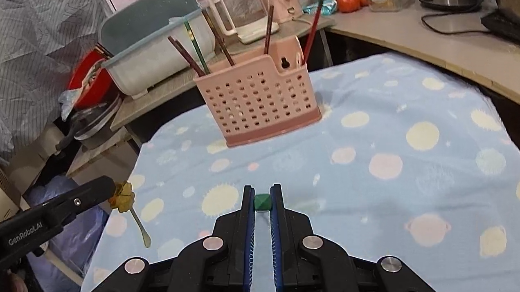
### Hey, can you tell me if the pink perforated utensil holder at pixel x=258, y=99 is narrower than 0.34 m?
Yes

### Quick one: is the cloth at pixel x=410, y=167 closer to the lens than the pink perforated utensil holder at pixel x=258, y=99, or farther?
Closer

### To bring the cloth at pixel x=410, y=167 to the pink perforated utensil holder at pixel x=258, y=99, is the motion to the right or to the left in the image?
Left

